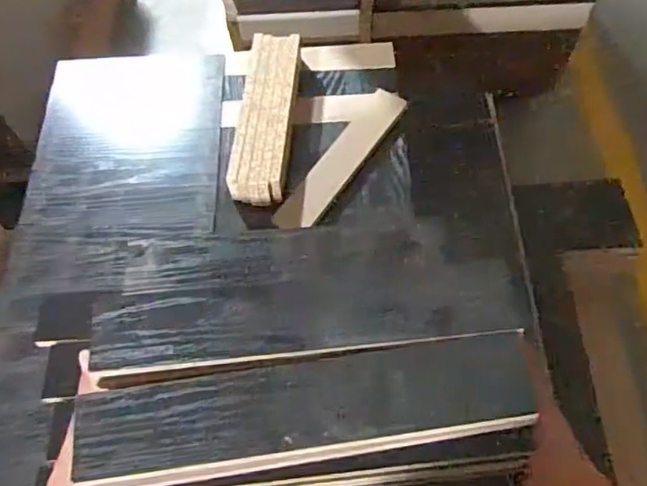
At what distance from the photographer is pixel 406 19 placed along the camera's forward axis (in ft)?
4.85

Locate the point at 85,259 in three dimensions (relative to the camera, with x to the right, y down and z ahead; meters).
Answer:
(-0.353, 0.024, 0.855)

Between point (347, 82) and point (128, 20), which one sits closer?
point (347, 82)

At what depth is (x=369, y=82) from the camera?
98.6 centimetres

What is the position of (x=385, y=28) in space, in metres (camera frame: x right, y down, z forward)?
(0.159, -0.551, 1.487)

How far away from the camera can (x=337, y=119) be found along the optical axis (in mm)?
937

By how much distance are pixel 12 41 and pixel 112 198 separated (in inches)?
40.78

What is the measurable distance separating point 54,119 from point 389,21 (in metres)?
0.88

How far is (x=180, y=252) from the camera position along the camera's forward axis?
1.761 feet

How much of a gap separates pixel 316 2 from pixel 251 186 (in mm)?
794

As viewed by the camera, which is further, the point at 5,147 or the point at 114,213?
the point at 5,147

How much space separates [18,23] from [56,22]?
22.2 centimetres

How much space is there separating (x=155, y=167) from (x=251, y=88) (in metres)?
0.20

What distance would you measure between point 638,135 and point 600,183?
3.280ft

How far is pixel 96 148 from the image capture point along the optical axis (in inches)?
37.13

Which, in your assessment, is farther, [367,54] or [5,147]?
[5,147]

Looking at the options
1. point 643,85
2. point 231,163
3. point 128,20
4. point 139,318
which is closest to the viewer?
point 139,318

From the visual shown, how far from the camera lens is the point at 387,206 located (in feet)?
2.90

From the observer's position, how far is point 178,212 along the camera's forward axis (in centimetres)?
89.1

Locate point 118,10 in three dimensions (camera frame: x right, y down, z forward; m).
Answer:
(-0.769, -0.873, 2.171)

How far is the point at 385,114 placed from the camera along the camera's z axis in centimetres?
92.5

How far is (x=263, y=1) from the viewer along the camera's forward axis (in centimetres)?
143.1

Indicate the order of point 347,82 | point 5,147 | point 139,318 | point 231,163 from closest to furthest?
1. point 139,318
2. point 231,163
3. point 347,82
4. point 5,147
